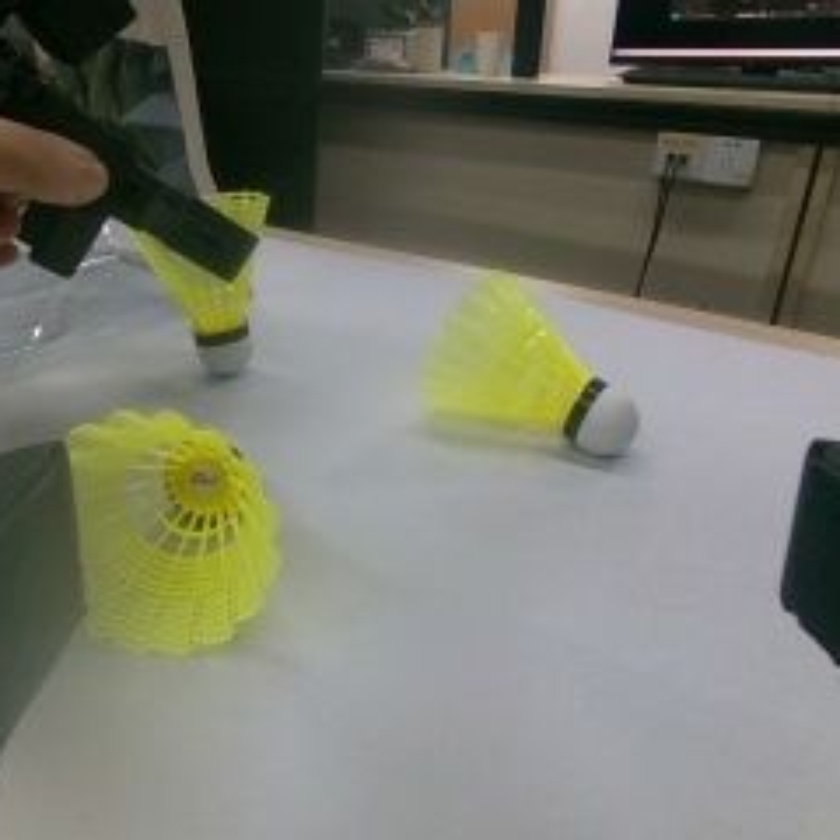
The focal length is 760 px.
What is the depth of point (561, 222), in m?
1.587
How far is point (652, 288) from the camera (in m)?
1.542
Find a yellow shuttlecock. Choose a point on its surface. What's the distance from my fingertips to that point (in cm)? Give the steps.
Where the fingertips would meet: pixel (423, 463), depth ≈ 11.2 cm
Yellow shuttlecock: pixel (176, 516), depth ≈ 23.6 cm
Ahead = object depth - fingertip depth = 23.6 - 11.2 = 12.4 cm
Right of the fingertips ≈ -6.7 cm
Down from the fingertips ≈ 2.4 cm
Straight-line distance = √(ahead² + right² + down²) = √(12.4² + (-6.7)² + 2.4²) = 14.3 cm
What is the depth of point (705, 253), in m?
1.463
